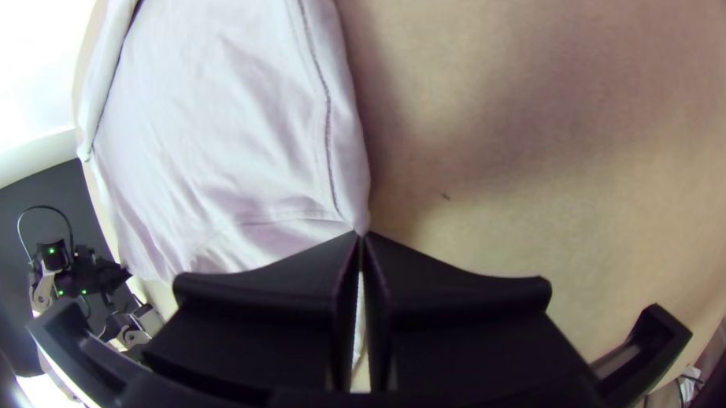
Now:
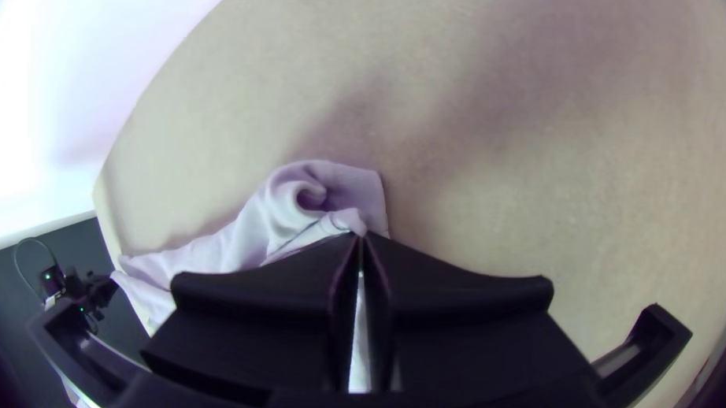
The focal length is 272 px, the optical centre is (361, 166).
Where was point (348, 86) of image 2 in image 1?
out of view
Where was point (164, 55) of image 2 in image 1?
out of view
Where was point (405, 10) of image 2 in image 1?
out of view
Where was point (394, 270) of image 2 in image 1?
on the gripper
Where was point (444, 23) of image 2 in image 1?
out of view
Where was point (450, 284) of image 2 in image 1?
on the gripper
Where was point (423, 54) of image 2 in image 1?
out of view
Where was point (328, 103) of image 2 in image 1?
out of view
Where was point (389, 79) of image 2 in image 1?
out of view
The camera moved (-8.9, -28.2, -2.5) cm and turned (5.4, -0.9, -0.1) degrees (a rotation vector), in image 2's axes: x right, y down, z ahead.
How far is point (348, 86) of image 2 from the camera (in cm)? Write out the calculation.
Same point in image 1: out of view, so can't triangulate
Estimated depth ≈ 12.1 cm
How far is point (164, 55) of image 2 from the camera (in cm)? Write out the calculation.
Same point in image 1: out of view, so can't triangulate
Estimated depth ≈ 18.4 cm
